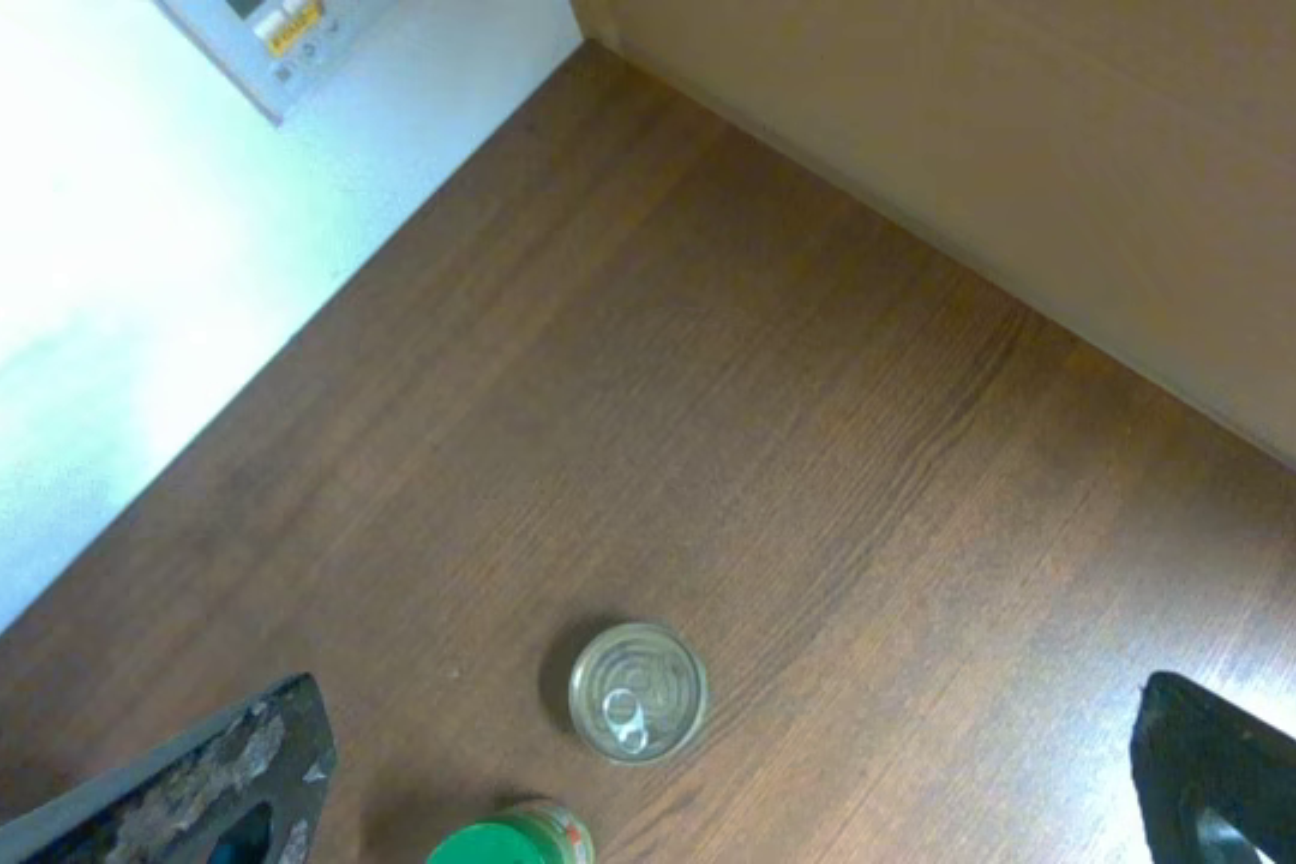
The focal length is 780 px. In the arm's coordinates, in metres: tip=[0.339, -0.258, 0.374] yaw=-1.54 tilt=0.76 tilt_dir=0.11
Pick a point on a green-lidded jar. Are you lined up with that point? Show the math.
Green-lidded jar: at (517, 829)
Going straight down, the gripper lands at: (789, 699)
Offset right in the image ~ -0.130 m
Offset up in the image ~ -0.060 m
Image right, in the arm's axes = (cos(yaw), sin(yaw)) = (cos(-1.54), sin(-1.54)) = (0.031, -1.000)
Image up, in the arm's axes = (-sin(yaw), cos(yaw)) = (1.000, 0.031)
Move = offset right * image right + offset up * image up = -0.130 * (0.031, -1.000) + (-0.060) * (1.000, 0.031) = (-0.064, 0.128) m
Goal = tip + move = (0.339, -0.258) + (-0.064, 0.128) = (0.275, -0.130) m
Length of the move = sqrt((-0.064)**2 + 0.128**2) = 0.143 m
Lined up (within 0.02 m)? 0.143 >= 0.02, so no
